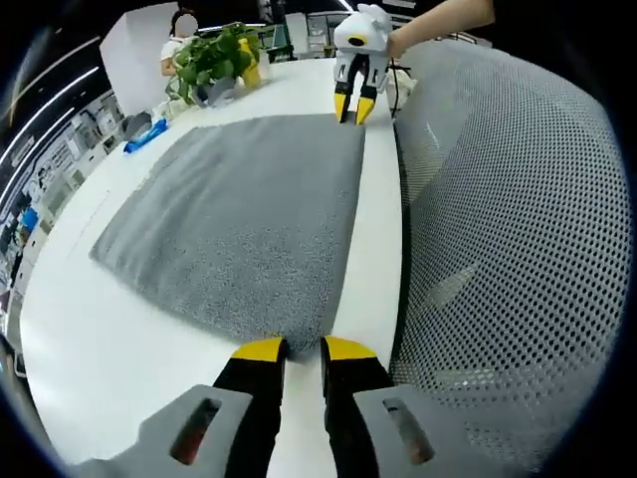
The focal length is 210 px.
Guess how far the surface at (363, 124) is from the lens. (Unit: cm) About 29.1 cm.
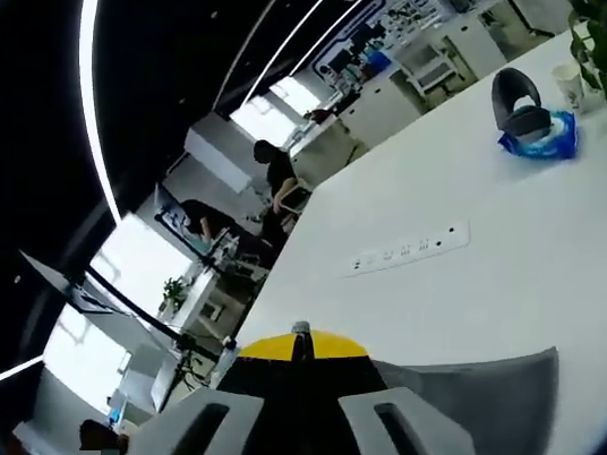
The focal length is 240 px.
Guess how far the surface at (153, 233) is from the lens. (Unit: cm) About 404.7 cm.
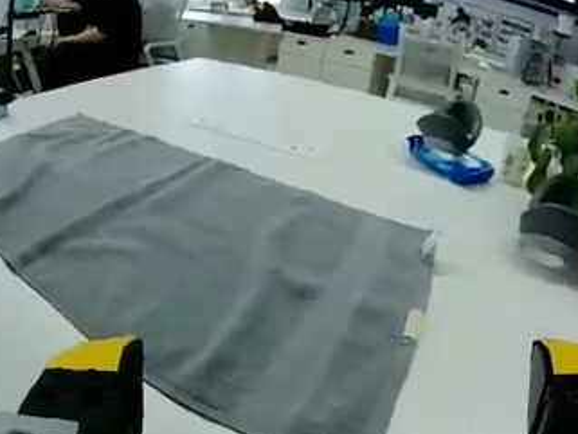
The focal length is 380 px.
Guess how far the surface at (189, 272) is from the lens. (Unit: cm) About 35.5 cm.
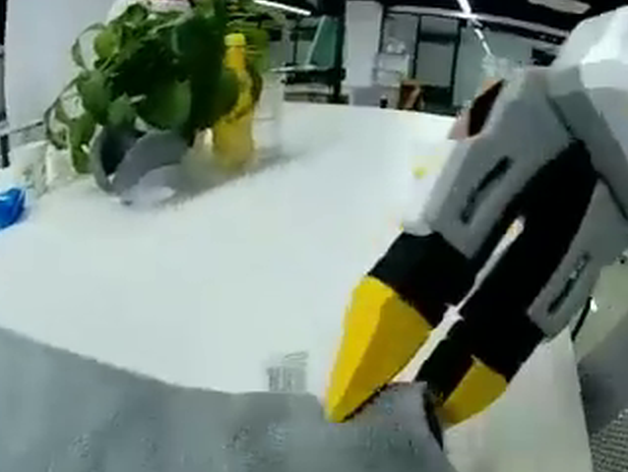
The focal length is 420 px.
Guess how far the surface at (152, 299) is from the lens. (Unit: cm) About 29.3 cm.
